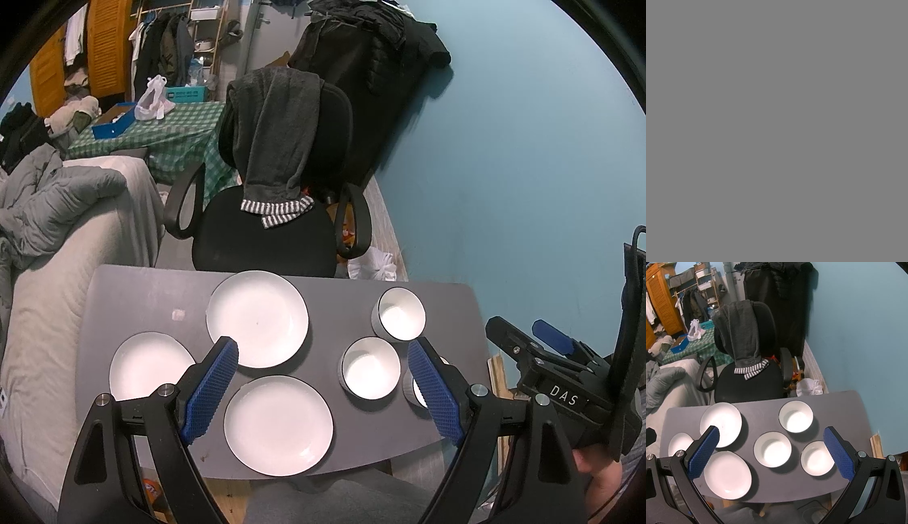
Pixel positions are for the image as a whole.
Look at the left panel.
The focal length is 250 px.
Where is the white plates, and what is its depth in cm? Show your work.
Pixel: (257, 318)
Opposite edges: (219, 284), (297, 351)
Size in pixels = √((297 - 219)² + (351 - 284)²) = 103 px
True size ≈ 17.8 cm
Distance from the camera = focal length × true size / size in pixels = 250 × 17.8 / 103 = 43.2 cm
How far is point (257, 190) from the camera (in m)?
0.848
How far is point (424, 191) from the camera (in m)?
0.861
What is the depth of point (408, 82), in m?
0.738
